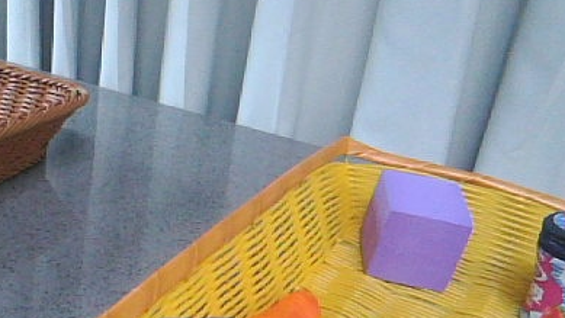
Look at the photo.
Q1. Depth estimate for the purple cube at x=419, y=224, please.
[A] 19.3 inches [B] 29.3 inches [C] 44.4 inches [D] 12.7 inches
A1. [A] 19.3 inches

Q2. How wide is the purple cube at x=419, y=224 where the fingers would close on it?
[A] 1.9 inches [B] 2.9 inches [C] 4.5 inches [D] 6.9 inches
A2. [B] 2.9 inches

